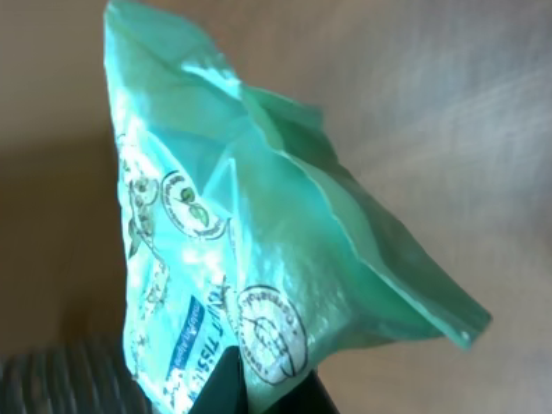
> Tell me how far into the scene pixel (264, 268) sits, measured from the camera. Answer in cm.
about 6.4 cm
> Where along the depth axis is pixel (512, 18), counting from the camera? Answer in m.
about 0.146 m
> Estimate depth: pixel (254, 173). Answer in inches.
about 2.8 in
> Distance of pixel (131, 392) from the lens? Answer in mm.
about 497 mm
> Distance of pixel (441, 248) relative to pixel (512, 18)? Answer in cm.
about 9.3 cm
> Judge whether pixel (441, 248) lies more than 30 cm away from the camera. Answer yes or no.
no
